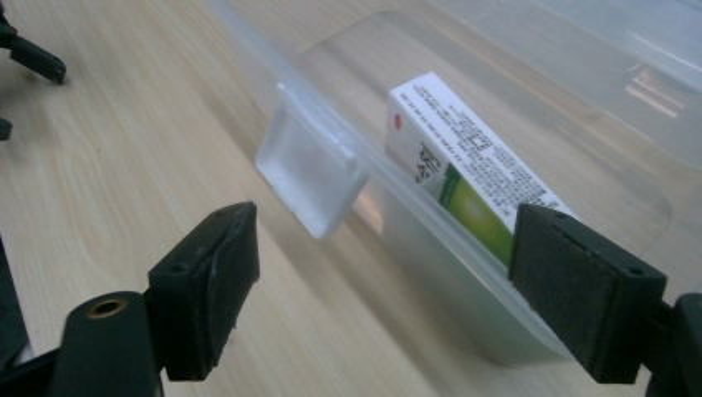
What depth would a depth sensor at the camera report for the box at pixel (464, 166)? 157 millimeters.
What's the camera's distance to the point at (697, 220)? 240 millimeters.
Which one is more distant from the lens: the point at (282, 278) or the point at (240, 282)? The point at (282, 278).
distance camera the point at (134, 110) 320 millimeters.
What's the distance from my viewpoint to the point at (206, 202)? 270 millimeters.
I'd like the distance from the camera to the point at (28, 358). 223 millimeters.
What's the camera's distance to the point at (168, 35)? 368 millimeters.
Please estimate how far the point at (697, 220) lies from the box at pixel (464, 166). 203 millimeters.
